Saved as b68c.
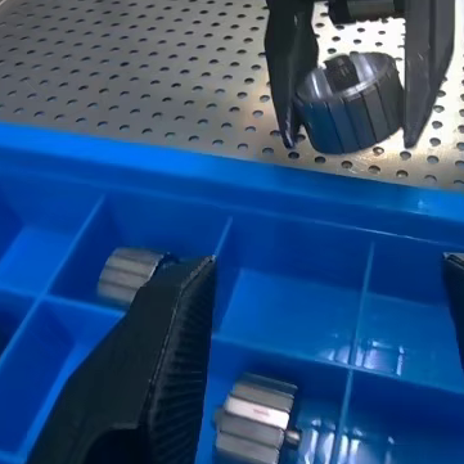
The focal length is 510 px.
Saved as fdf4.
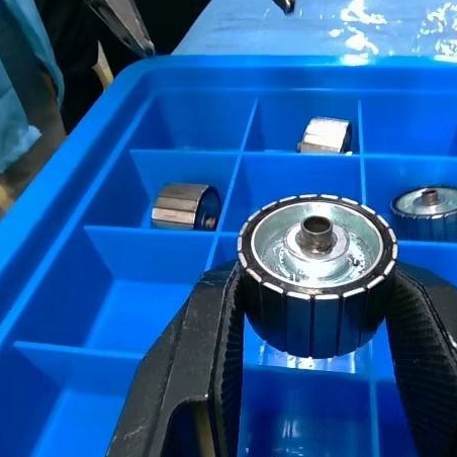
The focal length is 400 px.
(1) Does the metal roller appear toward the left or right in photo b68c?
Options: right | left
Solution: right
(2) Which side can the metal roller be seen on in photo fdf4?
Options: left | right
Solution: right
